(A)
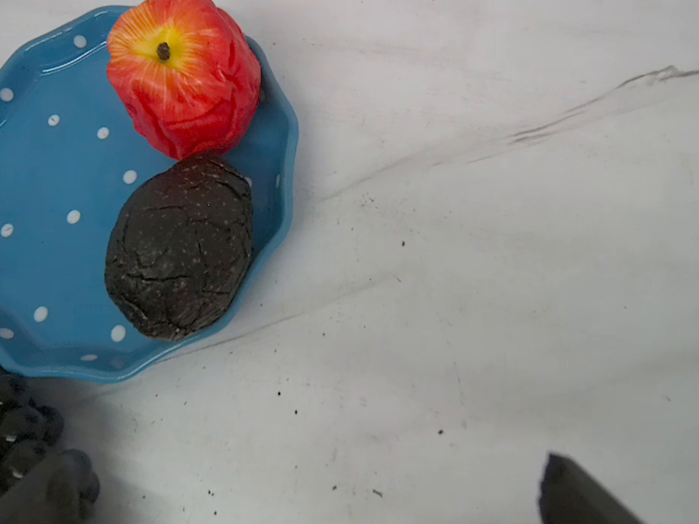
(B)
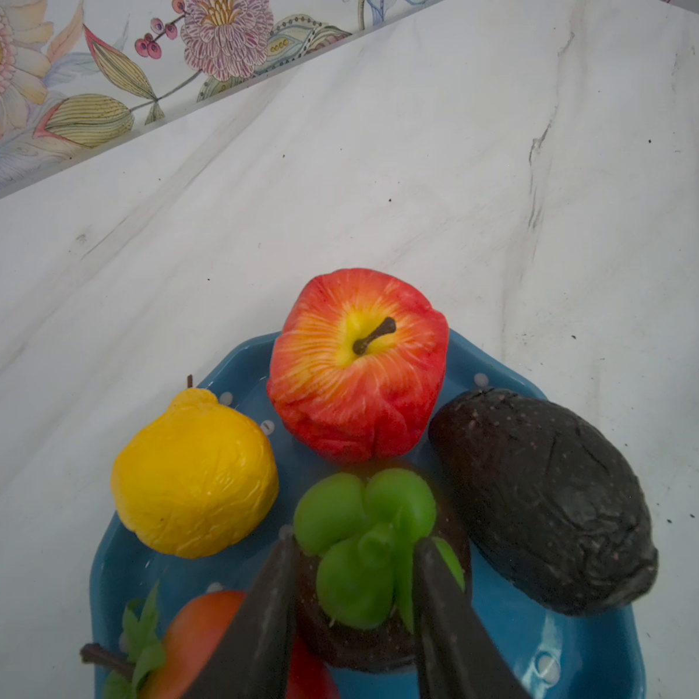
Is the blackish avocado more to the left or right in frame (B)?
right

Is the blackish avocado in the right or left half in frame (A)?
left

